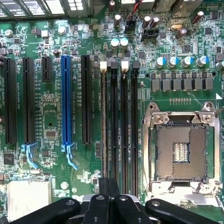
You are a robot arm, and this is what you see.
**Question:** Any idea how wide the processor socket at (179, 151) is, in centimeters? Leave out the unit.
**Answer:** 7.8

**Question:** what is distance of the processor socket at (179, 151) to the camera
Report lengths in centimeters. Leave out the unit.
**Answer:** 18.7

